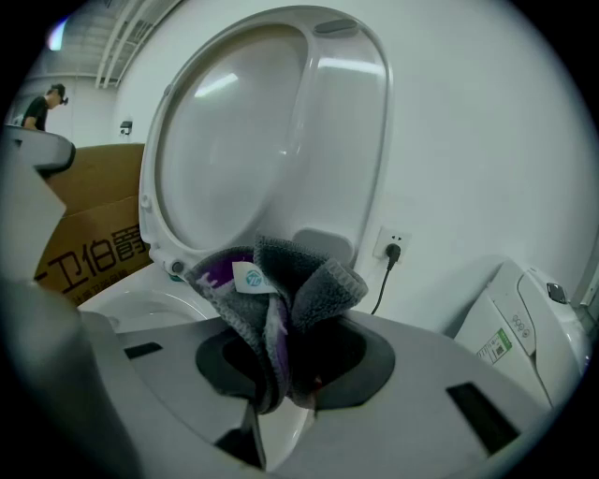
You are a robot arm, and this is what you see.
What's the length of the vector from the bunched grey-and-purple cloth at pixel (x=275, y=291) to point (x=312, y=203)? (Unit: centimeters) Answer: 5.9
Estimate depth: the bunched grey-and-purple cloth at pixel (x=275, y=291). (Unit: centimeters) Answer: 8.2
How much farther from the camera is point (x=418, y=261) than point (x=312, y=203)? (Unit: centimeters) Answer: 19.4
